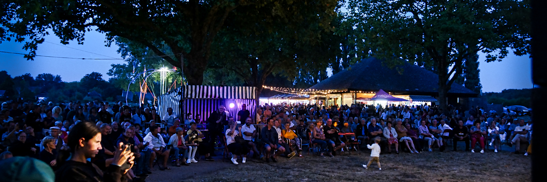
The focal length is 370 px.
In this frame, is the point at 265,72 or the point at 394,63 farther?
the point at 265,72

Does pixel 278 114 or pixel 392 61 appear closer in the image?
pixel 278 114

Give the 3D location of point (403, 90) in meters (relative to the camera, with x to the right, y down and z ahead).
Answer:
(10.89, -0.06, 31.17)

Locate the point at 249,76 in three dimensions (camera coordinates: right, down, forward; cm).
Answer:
(-199, -122, 3064)

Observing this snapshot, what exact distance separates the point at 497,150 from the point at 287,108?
573 inches

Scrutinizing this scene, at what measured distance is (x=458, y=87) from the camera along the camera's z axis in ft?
112

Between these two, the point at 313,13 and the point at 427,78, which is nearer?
the point at 313,13

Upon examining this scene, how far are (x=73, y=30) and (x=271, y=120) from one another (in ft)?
31.2

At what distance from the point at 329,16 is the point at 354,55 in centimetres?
991

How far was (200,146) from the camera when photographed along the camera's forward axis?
1046 centimetres

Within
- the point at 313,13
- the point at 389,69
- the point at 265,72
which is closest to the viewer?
the point at 313,13

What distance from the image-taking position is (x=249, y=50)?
77.7 feet

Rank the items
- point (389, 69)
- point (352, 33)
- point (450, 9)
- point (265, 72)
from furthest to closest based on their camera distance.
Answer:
point (389, 69) > point (265, 72) > point (352, 33) > point (450, 9)

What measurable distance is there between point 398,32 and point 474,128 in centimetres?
831

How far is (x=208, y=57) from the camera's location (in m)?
16.0

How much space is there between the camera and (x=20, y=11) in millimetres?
11156

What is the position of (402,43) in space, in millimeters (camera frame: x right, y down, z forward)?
(7325, -2724, 21125)

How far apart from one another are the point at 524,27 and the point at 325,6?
10645 millimetres

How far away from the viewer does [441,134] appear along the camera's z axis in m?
13.7

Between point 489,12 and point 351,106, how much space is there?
29.0ft

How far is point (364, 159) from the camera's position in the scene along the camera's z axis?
11109mm

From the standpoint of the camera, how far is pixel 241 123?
13203mm

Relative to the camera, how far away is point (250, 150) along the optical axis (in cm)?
1223
